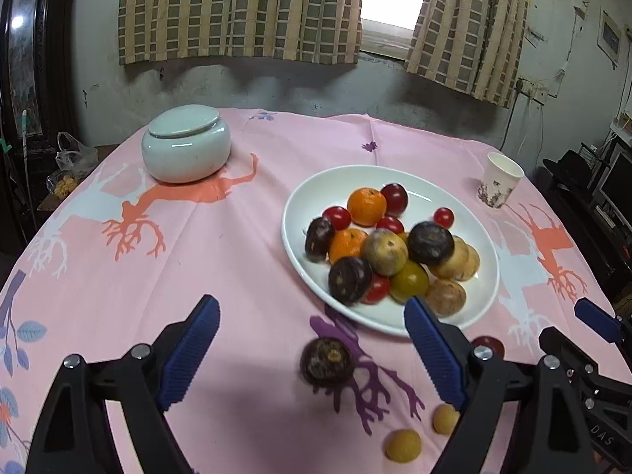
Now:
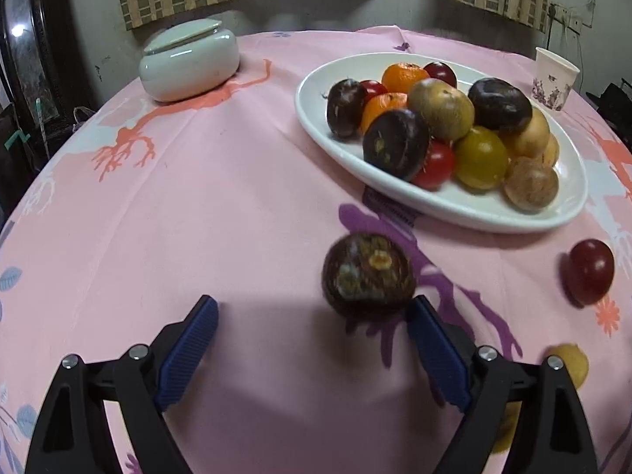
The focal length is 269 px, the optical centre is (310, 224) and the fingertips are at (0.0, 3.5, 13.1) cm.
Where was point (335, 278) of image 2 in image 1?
[308, 366]
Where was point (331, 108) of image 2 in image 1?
[309, 243]
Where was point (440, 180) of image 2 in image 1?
[379, 299]
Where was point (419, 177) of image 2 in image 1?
[364, 299]
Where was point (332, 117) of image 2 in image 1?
[309, 249]
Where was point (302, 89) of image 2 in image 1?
[286, 214]
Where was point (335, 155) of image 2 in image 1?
[308, 283]
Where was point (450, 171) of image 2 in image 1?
[387, 293]
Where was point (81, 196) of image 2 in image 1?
[99, 271]
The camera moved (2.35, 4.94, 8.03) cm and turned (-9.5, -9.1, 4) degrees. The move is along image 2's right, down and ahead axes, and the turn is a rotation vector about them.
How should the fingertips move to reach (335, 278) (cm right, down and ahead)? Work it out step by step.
Match in image 1: (308, 366)
Lens distortion: too large to triangulate
Estimated depth ≈ 10.6 cm
Right of the camera = (x − centre x) × depth / focal length = (335 − 310) × 10.6 / 269 = 1.0 cm
Down from the camera = (y − centre y) × depth / focal length = (278 − 224) × 10.6 / 269 = 2.1 cm
From the fingertips = (right, down, depth) − fingertips = (1.0, 2.1, 10.6) − (0.0, 3.5, 13.1) = (1.0, -1.4, -2.5) cm
Between the fingers? no
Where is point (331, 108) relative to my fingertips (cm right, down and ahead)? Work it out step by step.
Match in image 1: (309, 243)
Lens distortion: too large to triangulate
Estimated depth ≈ 16.2 cm
Right of the camera ≈ 1.3 cm
Down from the camera ≈ -7.4 cm
From the fingertips = (right, down, depth) − fingertips = (1.3, -7.4, 16.2) − (0.0, 3.5, 13.1) = (1.3, -10.9, 3.1) cm
Between the fingers? no
